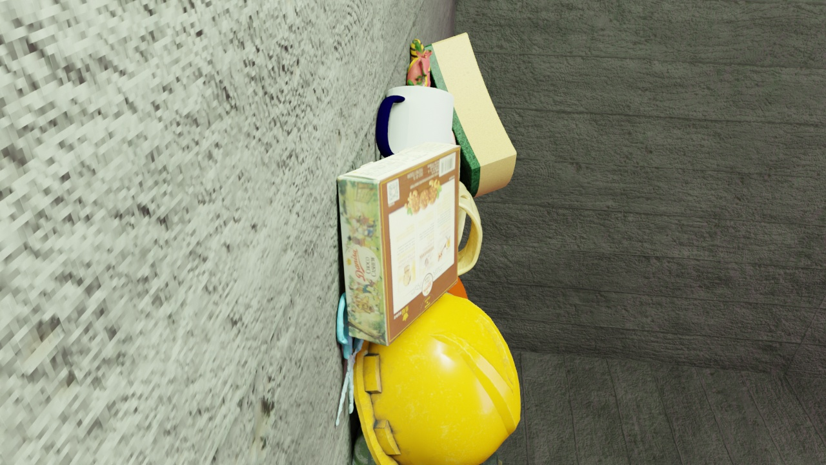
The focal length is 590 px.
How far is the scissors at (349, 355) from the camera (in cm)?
55.6
